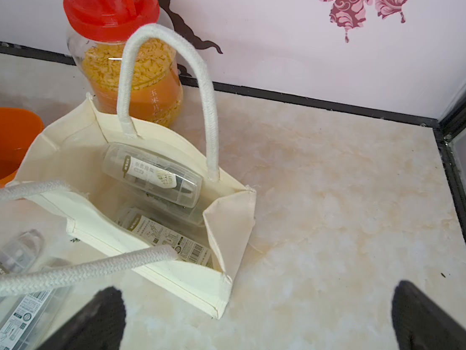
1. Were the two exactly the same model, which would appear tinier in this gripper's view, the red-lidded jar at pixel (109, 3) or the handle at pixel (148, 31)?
the red-lidded jar
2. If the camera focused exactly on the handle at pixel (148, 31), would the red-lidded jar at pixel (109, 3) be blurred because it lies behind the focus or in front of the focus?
behind the focus
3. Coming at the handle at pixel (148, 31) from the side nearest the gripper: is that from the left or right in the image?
right
